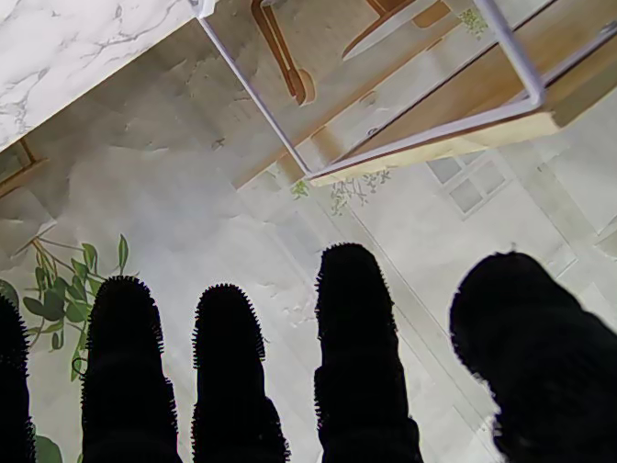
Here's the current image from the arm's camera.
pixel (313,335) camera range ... 66.5 centimetres.
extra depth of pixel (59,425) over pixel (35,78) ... 25.4 centimetres.
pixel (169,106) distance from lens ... 64.4 centimetres.
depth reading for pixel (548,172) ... 75.5 centimetres.
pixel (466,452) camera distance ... 70.4 centimetres.
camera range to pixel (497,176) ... 73.4 centimetres.
